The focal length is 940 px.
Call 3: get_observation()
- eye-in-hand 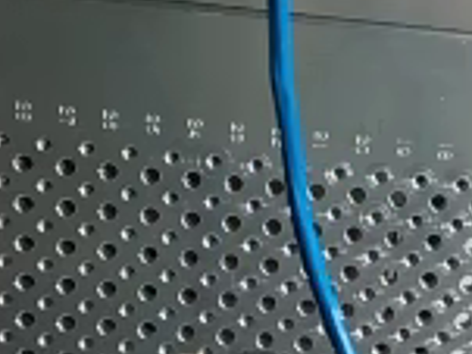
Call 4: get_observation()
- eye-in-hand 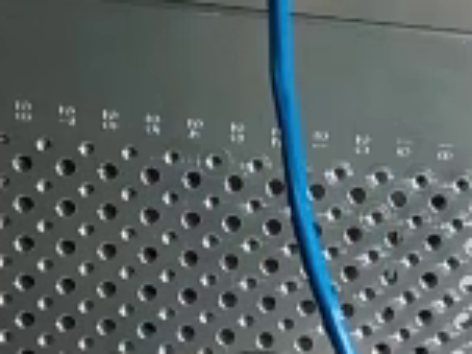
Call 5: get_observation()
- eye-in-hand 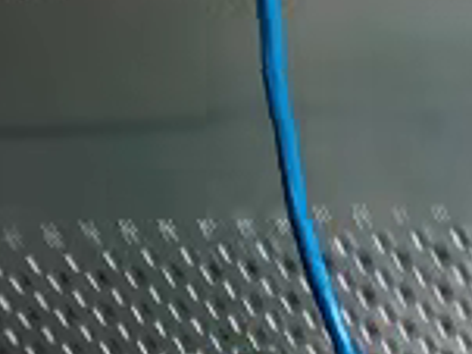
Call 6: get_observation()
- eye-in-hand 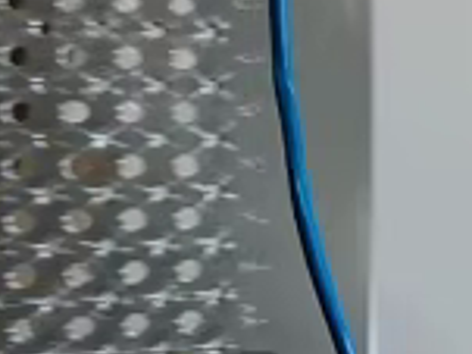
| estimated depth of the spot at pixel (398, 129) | 37.3 cm |
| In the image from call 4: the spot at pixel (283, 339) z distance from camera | 47.5 cm |
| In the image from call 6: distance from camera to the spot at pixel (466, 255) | 37.4 cm |
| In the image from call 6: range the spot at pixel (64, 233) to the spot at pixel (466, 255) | 15.7 cm |
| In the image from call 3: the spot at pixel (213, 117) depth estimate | 45.5 cm |
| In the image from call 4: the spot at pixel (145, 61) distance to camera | 45.3 cm |
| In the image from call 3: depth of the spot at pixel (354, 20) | 43.8 cm |
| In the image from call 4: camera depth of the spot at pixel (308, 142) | 45.1 cm |
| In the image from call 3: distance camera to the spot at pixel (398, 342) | 46.7 cm |
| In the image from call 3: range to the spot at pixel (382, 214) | 45.4 cm |
